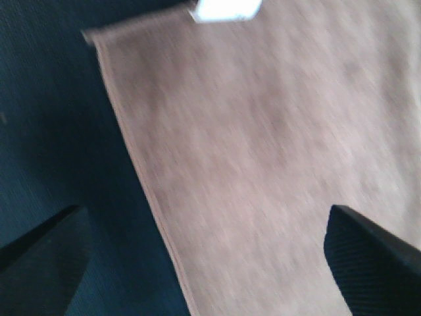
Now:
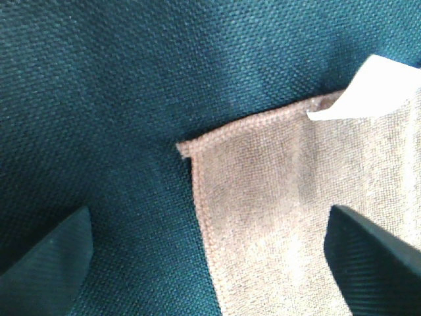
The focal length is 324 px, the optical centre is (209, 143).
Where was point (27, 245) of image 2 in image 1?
on the gripper
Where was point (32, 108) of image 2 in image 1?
out of view
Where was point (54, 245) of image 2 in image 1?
on the gripper
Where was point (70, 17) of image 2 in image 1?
out of view
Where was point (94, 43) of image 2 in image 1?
out of view
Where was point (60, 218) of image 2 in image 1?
on the gripper
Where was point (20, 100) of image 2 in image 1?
out of view
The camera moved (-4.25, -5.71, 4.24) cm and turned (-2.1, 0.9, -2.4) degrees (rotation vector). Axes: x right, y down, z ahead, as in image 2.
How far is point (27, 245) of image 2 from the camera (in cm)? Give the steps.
Match in image 1: it moves with the camera, so can't triangulate
Depth by eye ≈ 8.7 cm
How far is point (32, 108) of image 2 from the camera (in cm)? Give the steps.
Match in image 1: out of view, so can't triangulate
Depth by eye ≈ 9.8 cm
